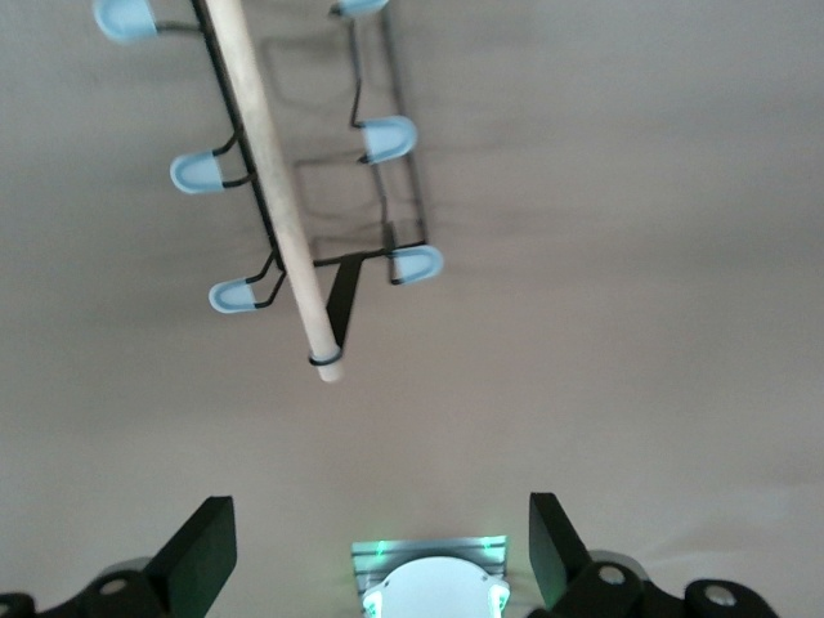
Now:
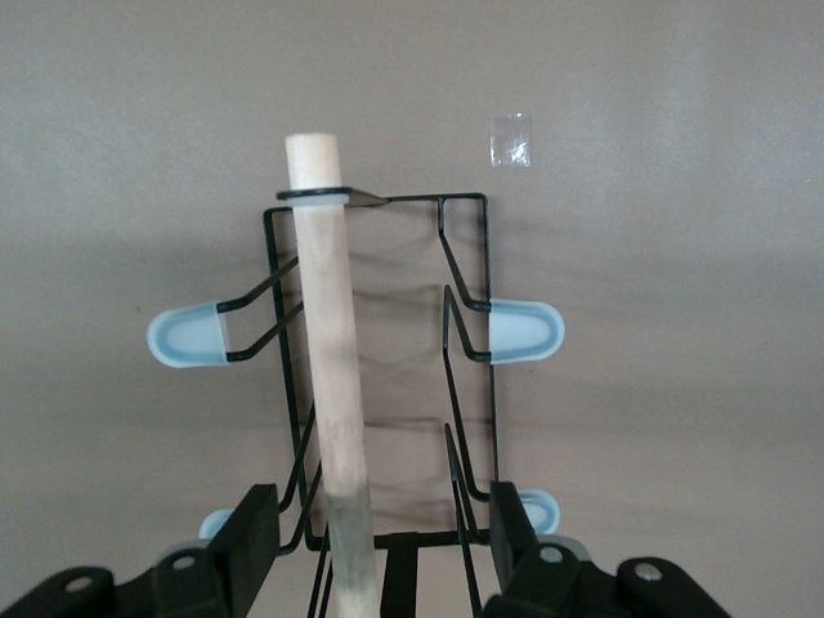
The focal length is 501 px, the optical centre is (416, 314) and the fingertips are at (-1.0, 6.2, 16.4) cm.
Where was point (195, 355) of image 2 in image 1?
[132, 29]
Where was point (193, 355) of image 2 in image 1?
[131, 29]
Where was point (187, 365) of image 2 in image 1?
[127, 38]
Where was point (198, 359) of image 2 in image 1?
[136, 32]
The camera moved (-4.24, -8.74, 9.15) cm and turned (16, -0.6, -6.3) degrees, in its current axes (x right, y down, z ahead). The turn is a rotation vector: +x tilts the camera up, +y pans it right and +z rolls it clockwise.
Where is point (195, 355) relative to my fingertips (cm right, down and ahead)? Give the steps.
Match in image 1: (132, 29)
Lens distortion: small
With the camera's turn undone = (132, 29) rotated by (-16, 0.6, 6.3) degrees = (192, 169)
Parallax in y = 169 - 355 = -186 px
Pixels from centre = 169 - 314 = -145 px
Depth = (focal length * move down - pixels from centre * move ahead) / parallax = (501 * (-8.74) - (-145) * 9.15) / (-186) = (-4378.74 - (-1326.75)) / (-186) = -3051.99 / (-186) = 16.4 cm
Right of the camera = (x - centre x) * depth / focal length = (195 - 416) * 16.4 / 501 = -7.2 cm
Down from the camera = (y - centre y) * depth / focal length = (355 - 314) * 16.4 / 501 = 1.3 cm
From the fingertips = (right, down, depth) - fingertips = (-7.2, 1.3, 16.4) - (-1.0, 6.2, 16.4) = (-6.2, -4.9, 0.0) cm
Between the fingers? no
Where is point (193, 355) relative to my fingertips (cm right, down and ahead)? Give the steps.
Match in image 1: (131, 29)
Lens distortion: small
With the camera's turn undone = (131, 29) rotated by (-16, 0.6, 6.3) degrees = (191, 169)
Parallax in y = 169 - 355 = -186 px
Pixels from centre = 169 - 314 = -145 px
Depth = (focal length * move down - pixels from centre * move ahead) / parallax = (501 * (-8.74) - (-145) * 9.15) / (-186) = (-4378.74 - (-1326.75)) / (-186) = -3051.99 / (-186) = 16.4 cm
Right of the camera = (x - centre x) * depth / focal length = (193 - 416) * 16.4 / 501 = -7.3 cm
Down from the camera = (y - centre y) * depth / focal length = (355 - 314) * 16.4 / 501 = 1.3 cm
From the fingertips = (right, down, depth) - fingertips = (-7.3, 1.3, 16.4) - (-1.0, 6.2, 16.4) = (-6.3, -4.9, 0.0) cm
Between the fingers? no
